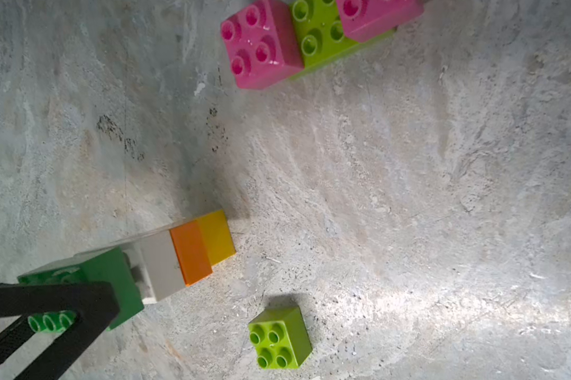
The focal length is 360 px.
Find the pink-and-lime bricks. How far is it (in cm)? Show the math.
Pixel: (261, 40)
Edge pixels: (228, 52), (294, 34)
Apparent span = √((294 - 228)² + (52 - 34)²) = 68 px
Actual span ≈ 3.6 cm
Depth = focal length · actual span / apparent span = 360 · 3.6 / 68 = 19.1 cm
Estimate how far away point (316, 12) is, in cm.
17.9
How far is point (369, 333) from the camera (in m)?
0.221
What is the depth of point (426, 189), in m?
0.185
